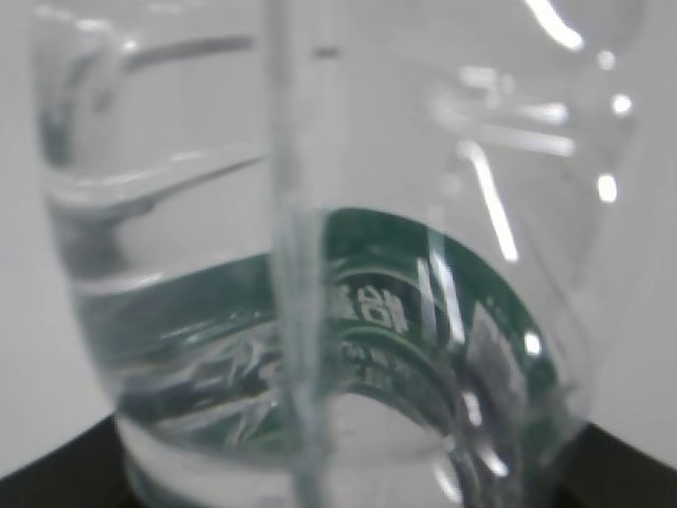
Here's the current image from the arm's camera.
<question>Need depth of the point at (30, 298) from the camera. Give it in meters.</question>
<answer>Around 0.308 m</answer>
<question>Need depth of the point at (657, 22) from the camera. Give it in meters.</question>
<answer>Around 0.347 m</answer>
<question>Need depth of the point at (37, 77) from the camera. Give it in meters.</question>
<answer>Around 0.291 m</answer>
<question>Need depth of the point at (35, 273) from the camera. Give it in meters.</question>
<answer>Around 0.314 m</answer>
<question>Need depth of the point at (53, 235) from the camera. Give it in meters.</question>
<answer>Around 0.328 m</answer>
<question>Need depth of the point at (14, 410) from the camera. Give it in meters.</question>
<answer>Around 0.289 m</answer>
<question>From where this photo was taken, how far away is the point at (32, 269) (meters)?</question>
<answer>Around 0.311 m</answer>
